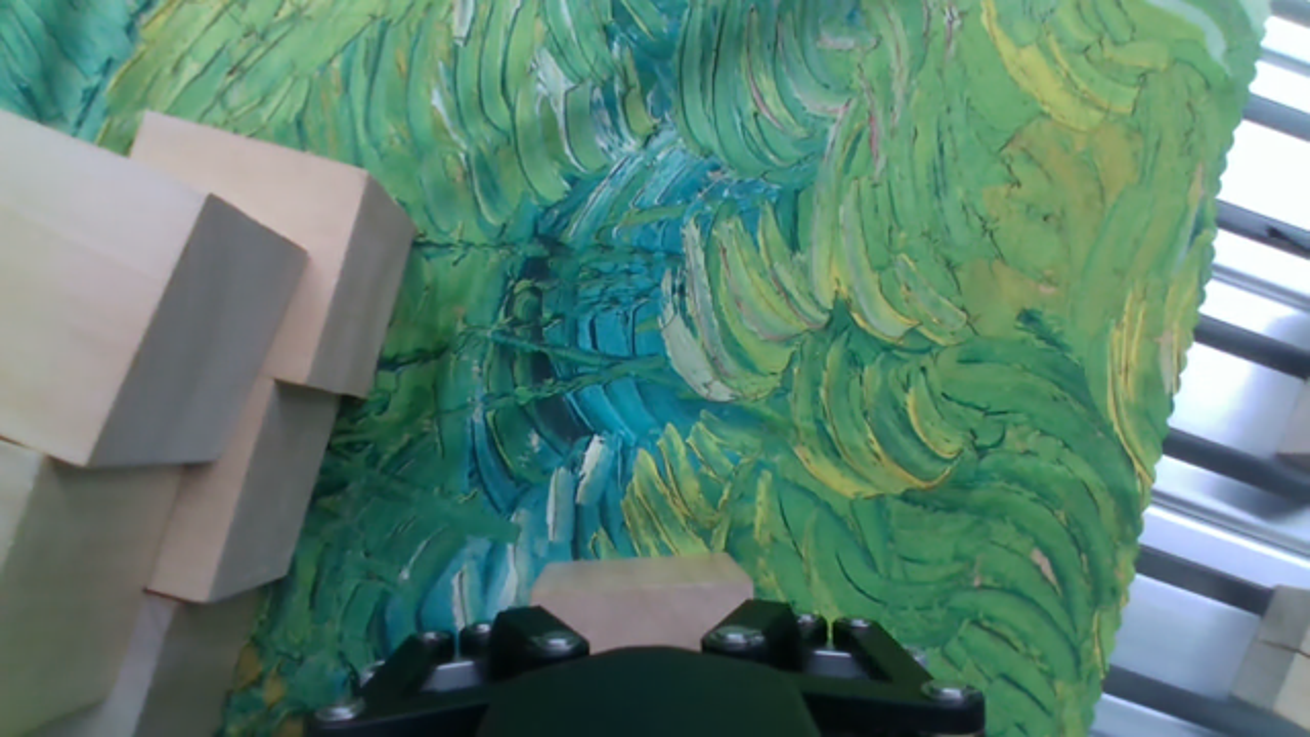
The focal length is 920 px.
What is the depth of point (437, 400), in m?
0.292
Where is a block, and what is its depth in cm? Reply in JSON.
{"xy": [148, 279], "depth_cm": 17.8}
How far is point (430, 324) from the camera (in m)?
0.295
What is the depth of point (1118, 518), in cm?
30.1
